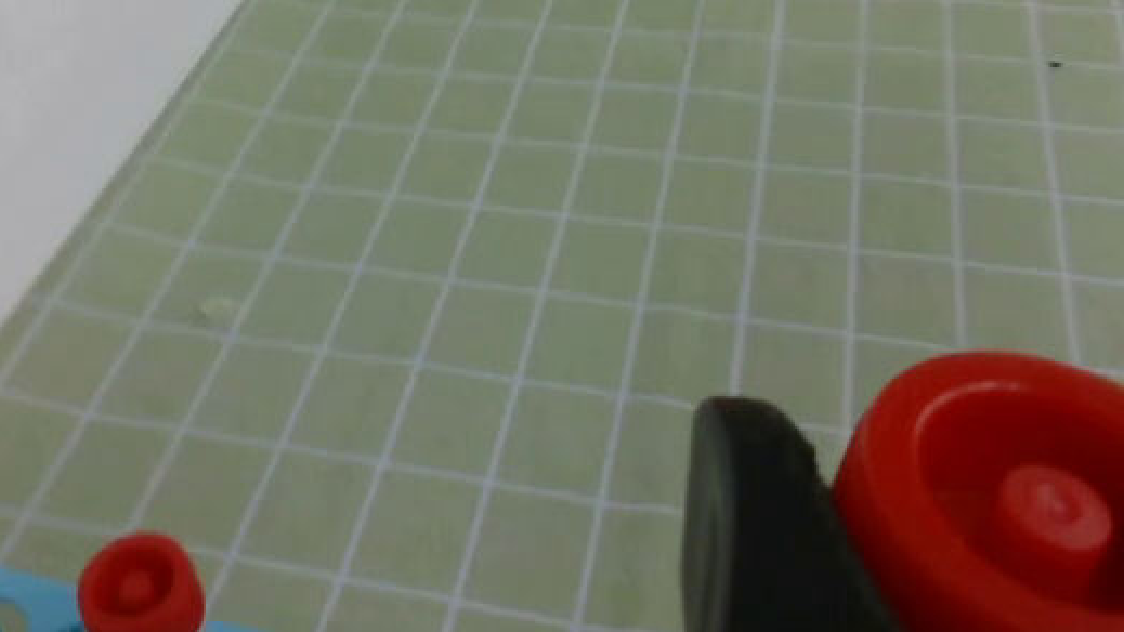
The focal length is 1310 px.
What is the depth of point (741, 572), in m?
0.084
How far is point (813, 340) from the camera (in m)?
0.494
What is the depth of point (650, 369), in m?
0.489
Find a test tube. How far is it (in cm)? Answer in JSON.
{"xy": [139, 587], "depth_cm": 30.7}
